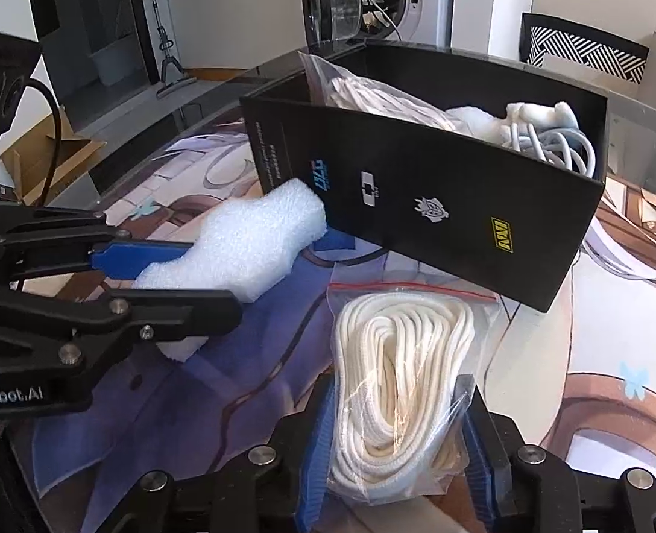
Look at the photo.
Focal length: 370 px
the foam at <239, 246> depth estimate: 0.15 meters
the spot at <391, 424> depth estimate: 0.10 meters
the spot at <434, 15> depth estimate: 0.91 meters
the spot at <411, 146> depth estimate: 0.14 meters
the spot at <614, 432> depth estimate: 0.10 meters
the spot at <240, 24> depth estimate: 1.54 meters
range to the box at <438, 216>: 0.15 meters
the spot at <240, 248> camera range: 0.15 meters
